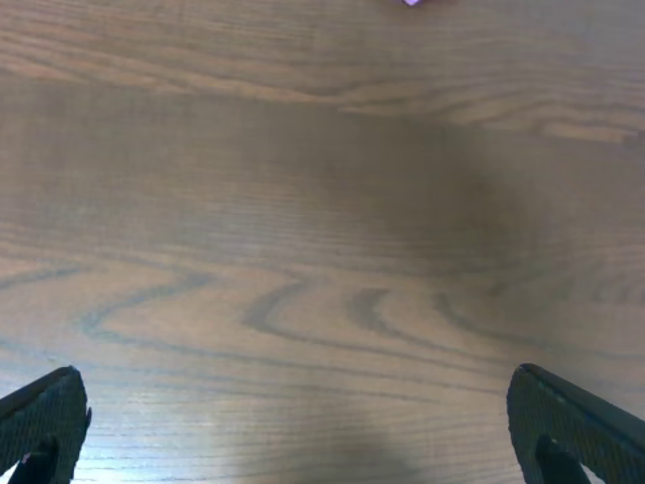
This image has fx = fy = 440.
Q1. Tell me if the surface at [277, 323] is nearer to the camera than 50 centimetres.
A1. Yes.

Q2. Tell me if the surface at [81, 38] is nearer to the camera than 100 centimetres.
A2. Yes.

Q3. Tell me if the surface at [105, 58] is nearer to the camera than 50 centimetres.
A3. Yes.

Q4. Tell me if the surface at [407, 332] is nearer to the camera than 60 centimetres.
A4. Yes.

